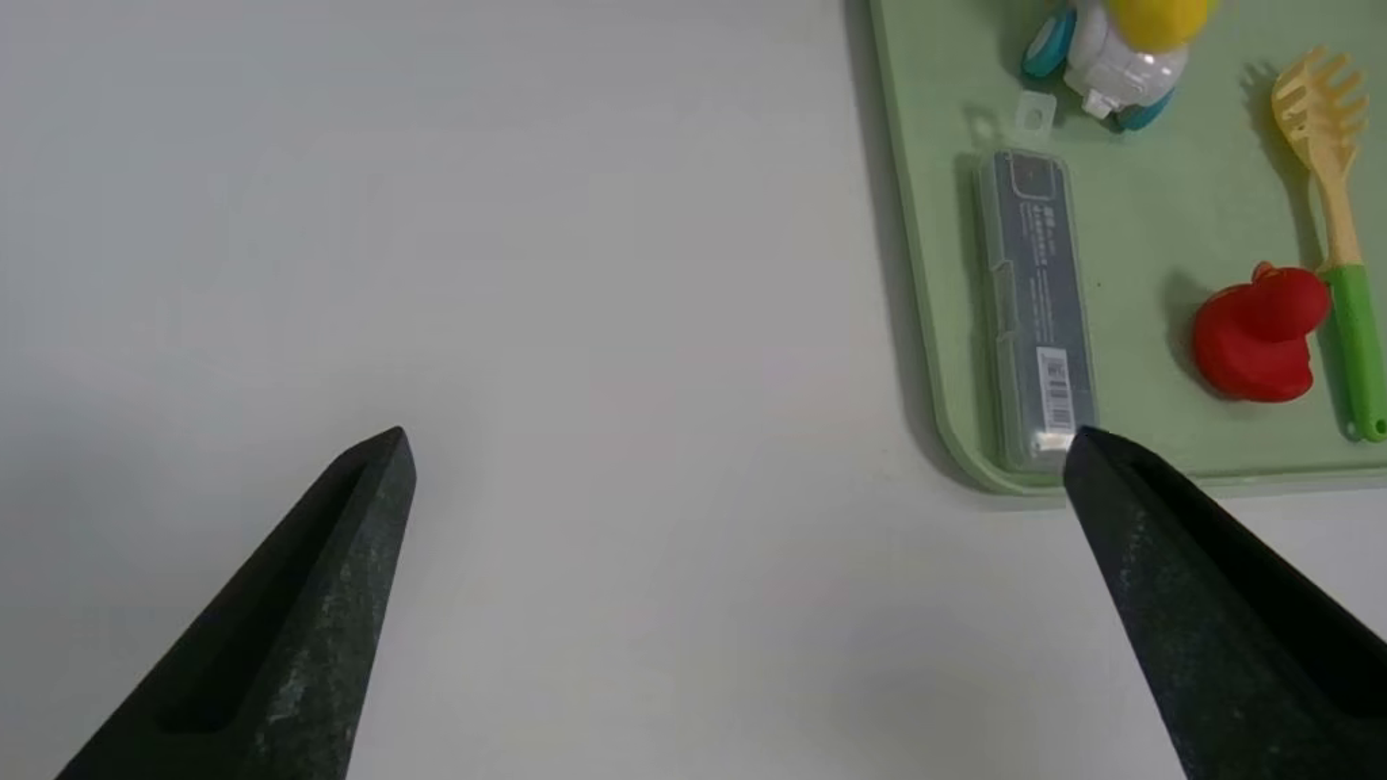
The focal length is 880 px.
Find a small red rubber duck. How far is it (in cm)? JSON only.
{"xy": [1256, 320], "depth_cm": 33.2}
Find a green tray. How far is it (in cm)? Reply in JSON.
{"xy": [1191, 187], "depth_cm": 37.1}
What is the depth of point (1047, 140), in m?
0.357
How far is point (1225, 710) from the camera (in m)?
0.088
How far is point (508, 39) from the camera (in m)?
0.309
